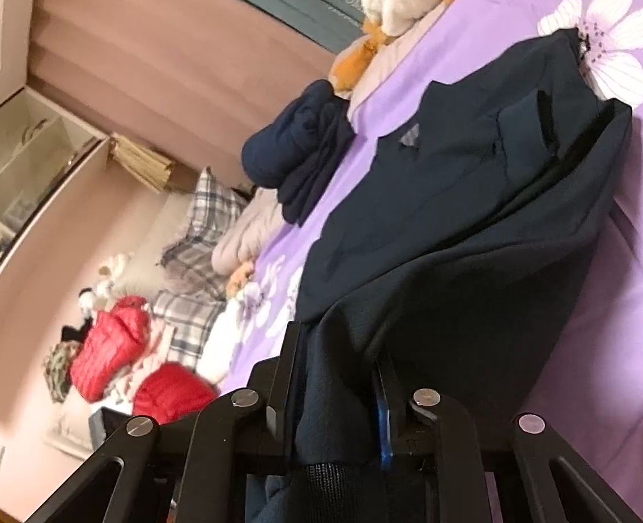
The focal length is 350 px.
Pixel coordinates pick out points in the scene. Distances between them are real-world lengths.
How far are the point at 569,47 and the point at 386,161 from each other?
1.072ft

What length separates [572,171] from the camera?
188 millimetres

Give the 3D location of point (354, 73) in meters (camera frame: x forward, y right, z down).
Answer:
(0.845, 0.089, -0.506)

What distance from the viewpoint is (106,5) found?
0.99 m

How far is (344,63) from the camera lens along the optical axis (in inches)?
34.27

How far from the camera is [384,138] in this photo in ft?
1.82

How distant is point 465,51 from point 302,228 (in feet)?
1.66

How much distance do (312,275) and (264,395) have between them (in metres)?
0.42

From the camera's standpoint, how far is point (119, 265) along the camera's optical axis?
1.40m

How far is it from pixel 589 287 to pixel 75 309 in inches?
67.00

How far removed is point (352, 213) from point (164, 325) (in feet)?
2.67

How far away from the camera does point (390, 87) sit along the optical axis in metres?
0.59

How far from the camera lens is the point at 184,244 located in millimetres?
1215

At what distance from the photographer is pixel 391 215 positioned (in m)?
0.39

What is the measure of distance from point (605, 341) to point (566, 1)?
0.40m

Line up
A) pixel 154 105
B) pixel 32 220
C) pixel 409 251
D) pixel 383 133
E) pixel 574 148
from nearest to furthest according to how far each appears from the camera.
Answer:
pixel 574 148, pixel 409 251, pixel 383 133, pixel 32 220, pixel 154 105

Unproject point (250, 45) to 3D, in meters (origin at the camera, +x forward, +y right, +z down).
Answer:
(1.163, -0.287, -0.842)

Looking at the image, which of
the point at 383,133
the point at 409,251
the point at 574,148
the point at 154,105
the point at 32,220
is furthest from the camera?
the point at 154,105

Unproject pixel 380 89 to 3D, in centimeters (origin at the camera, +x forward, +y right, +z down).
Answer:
(61.1, 11.4, -33.0)

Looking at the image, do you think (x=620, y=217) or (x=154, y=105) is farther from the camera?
(x=154, y=105)

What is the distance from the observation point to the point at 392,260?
33.6 cm

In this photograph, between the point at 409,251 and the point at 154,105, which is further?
the point at 154,105

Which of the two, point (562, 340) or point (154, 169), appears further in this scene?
point (154, 169)
